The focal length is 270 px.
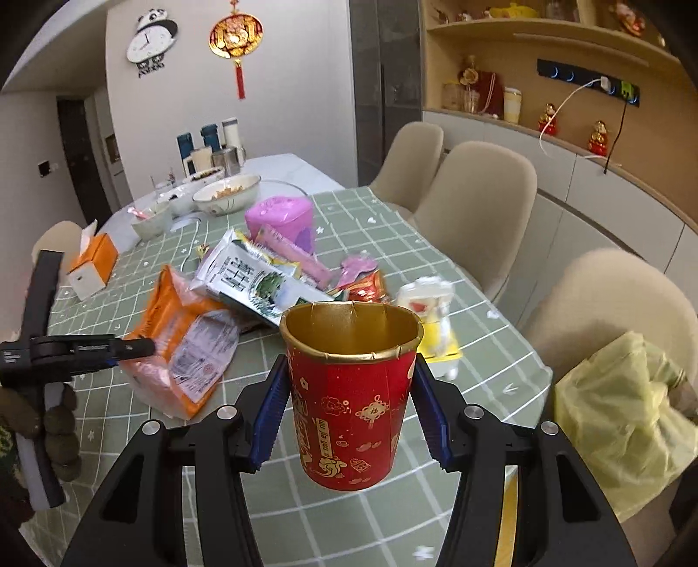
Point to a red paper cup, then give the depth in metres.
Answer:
(351, 392), 0.085 metres

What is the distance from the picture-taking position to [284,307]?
0.27 metres

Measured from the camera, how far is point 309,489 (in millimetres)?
173

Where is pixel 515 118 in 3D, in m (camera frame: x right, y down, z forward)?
(0.743, -0.784, 0.857)

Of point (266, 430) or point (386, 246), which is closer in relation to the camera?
point (266, 430)

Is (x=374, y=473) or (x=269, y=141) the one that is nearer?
(x=374, y=473)

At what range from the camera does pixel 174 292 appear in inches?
10.16

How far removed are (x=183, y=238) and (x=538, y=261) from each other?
110.2 cm

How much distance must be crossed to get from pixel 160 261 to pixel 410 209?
1.09 metres

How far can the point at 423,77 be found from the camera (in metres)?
0.99

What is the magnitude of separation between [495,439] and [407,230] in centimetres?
44.0

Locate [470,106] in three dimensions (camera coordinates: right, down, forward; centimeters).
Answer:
(56.9, -88.3, 96.2)

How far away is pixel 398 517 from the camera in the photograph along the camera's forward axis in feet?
0.50

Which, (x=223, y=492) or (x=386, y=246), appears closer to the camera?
(x=223, y=492)

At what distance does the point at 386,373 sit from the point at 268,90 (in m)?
2.05

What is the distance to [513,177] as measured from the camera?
64.8cm

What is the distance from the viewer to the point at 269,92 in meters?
1.44

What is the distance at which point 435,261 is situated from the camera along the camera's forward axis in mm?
393
